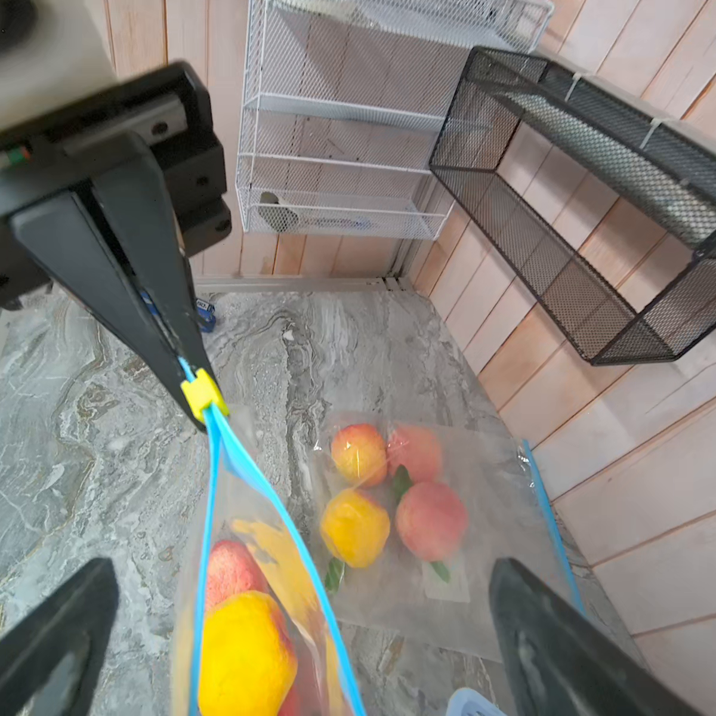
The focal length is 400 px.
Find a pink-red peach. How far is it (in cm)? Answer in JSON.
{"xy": [432, 520], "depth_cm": 43.6}
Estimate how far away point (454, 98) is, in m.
0.47
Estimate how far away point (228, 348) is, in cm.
61.5
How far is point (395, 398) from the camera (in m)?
0.61
